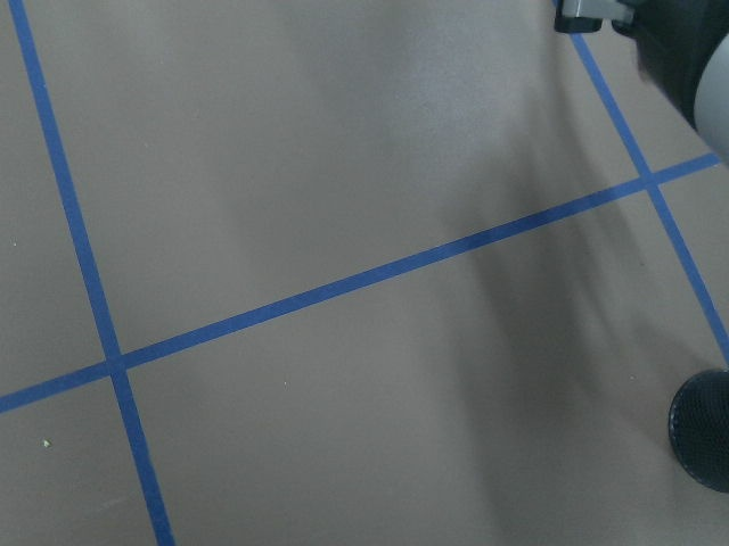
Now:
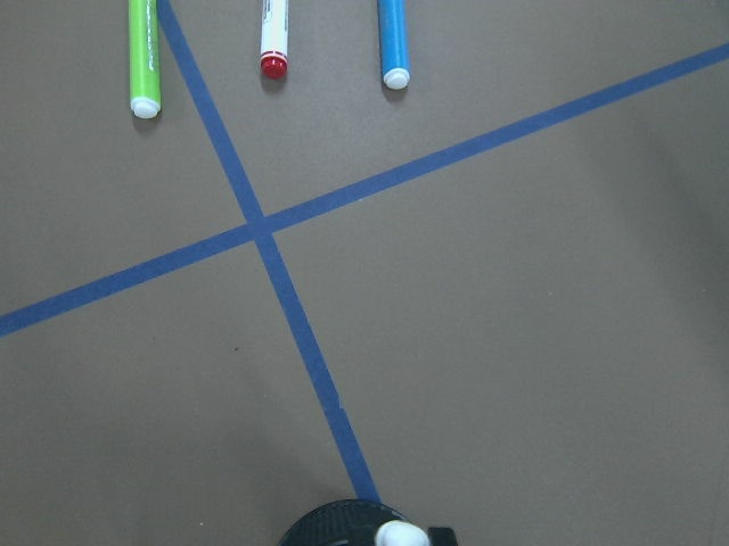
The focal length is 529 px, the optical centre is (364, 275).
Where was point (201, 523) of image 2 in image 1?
[630, 378]
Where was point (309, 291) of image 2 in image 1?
[686, 228]
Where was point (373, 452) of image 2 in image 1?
out of view
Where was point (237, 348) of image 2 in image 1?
[642, 264]
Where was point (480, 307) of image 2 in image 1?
out of view
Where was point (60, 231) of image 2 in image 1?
[516, 175]
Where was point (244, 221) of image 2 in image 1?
[638, 175]
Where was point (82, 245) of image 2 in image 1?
[532, 185]
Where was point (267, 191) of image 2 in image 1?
[652, 155]
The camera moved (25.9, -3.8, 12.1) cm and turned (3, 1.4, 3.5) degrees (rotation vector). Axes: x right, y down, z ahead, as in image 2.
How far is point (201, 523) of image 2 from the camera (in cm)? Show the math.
In image 1: (630, 378)
Lens distortion: small
Without the rotation = (630, 378) rotated by (-3, -1.4, -3.5) degrees = (623, 390)
Shift in x = 623 - 201 = 422 px
Pixels from centre = 623 - 364 = 259 px
Depth = (focal length * move right - pixels from centre * move ahead) / shift = (529 * 25.9 - 259 * 12.1) / 422 = (13701.1 - 3133.9) / 422 = 10567.2 / 422 = 25.0 cm
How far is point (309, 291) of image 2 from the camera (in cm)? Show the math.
In image 1: (686, 228)
Lens distortion: small
Without the rotation = (686, 228) rotated by (-3, -1.4, -3.5) degrees = (665, 237)
Shift in x = 665 - 309 = 356 px
Pixels from centre = 665 - 364 = 301 px
Depth = (focal length * move right - pixels from centre * move ahead) / shift = (529 * 25.9 - 301 * 12.1) / 356 = (13701.1 - 3642.1) / 356 = 10059 / 356 = 28.3 cm
